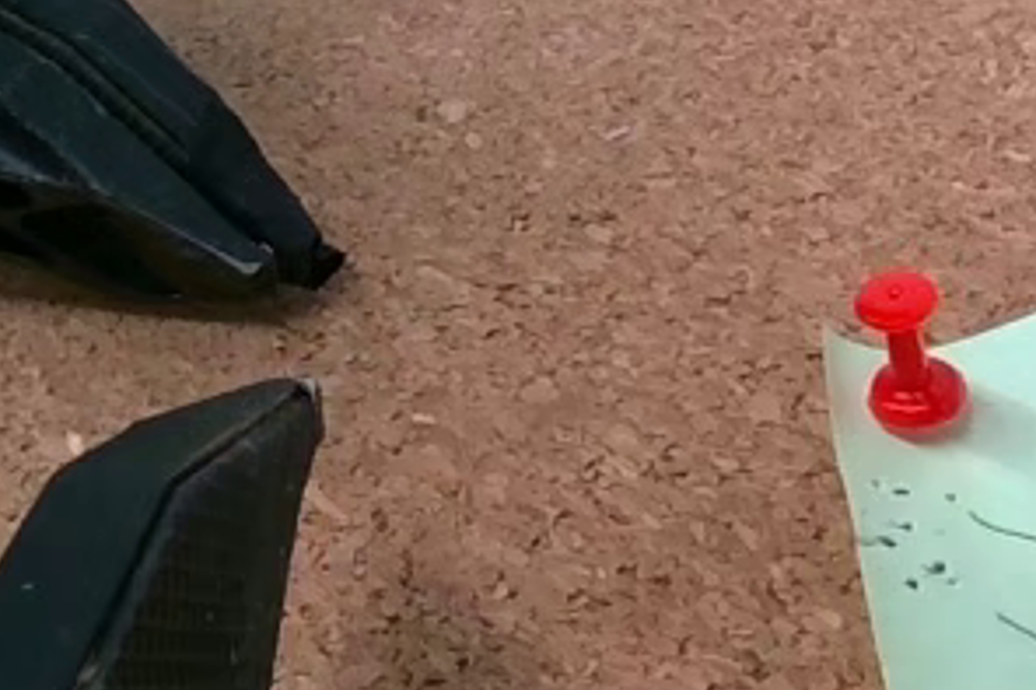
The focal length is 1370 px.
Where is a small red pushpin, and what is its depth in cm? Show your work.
Location: (922, 397)
Opposite edges: (898, 270), (922, 433)
Apparent size = sqrt((922 - 898)**2 + (433 - 270)**2) = 165 px
True size ~ 1.5 cm
Distance from the camera = focal length * true size / apparent size = 1370 * 1.5 / 165 = 12.5 cm
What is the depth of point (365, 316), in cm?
14.2
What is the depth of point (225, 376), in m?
0.139
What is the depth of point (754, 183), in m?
0.148
